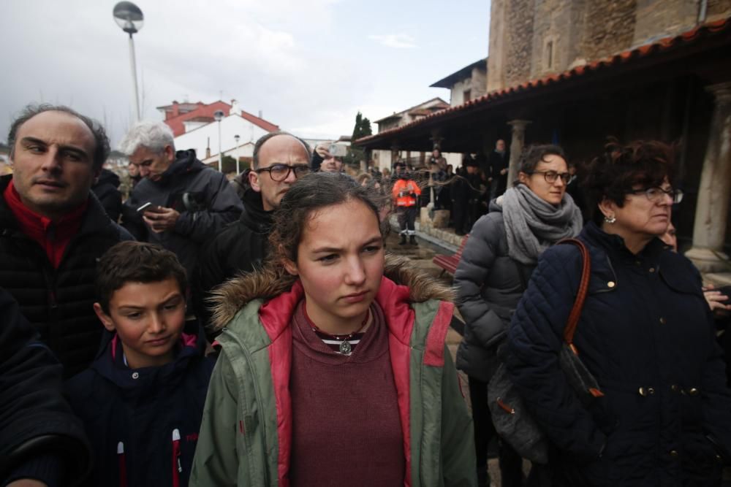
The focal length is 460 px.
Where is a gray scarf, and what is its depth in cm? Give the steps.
Pixel: (536, 223)
Opposite edges: (505, 226), (580, 218)
Size in the image = sqrt((580 - 505)^2 + (226 - 218)^2) = 75 px
Actual size: about 23.5 cm
Depth = focal length * actual size / size in the image = 460 * 23.5 / 75 = 144.1 cm
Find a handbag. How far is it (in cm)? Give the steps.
Pixel: (571, 368)
Opposite edges: (514, 447), (588, 254)
Size in the image = sqrt((588 - 514)^2 + (447 - 254)^2) = 207 px
Actual size: about 50.7 cm
Depth = focal length * actual size / size in the image = 460 * 50.7 / 207 = 112.7 cm
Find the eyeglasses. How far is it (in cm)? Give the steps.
Pixel: (283, 171)
Opposite edges: (254, 171), (309, 169)
Size in the image = sqrt((309 - 254)^2 + (171 - 169)^2) = 55 px
Actual size: about 15.2 cm
Depth = focal length * actual size / size in the image = 460 * 15.2 / 55 = 127.1 cm
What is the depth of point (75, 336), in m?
1.130
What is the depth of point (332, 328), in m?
0.903
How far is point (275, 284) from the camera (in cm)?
94.3
